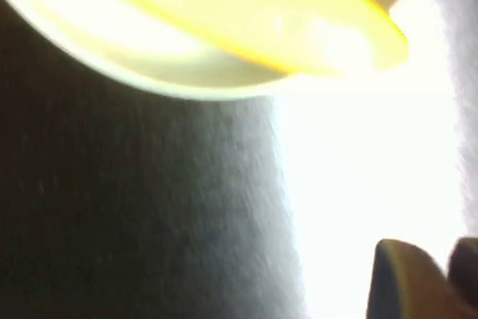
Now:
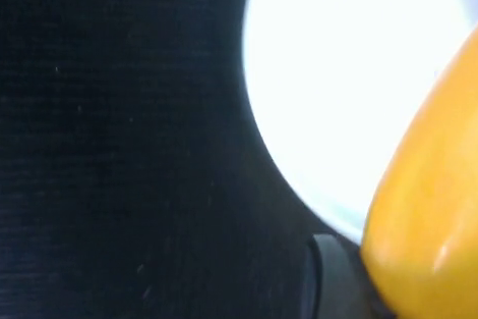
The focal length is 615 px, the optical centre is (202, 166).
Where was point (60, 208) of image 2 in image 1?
out of view
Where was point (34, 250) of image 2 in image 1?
out of view
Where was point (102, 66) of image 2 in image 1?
out of view
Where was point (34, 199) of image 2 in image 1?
out of view
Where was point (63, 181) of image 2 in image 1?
out of view
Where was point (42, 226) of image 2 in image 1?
out of view
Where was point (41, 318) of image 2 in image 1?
out of view
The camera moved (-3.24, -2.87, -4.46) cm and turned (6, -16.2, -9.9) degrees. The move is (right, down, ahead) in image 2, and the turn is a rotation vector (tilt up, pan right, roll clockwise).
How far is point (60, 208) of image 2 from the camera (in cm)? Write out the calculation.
In image 1: out of view, so can't triangulate
Depth ~ 28.4 cm
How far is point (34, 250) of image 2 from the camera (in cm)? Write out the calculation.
In image 1: out of view, so can't triangulate
Depth ~ 28.9 cm
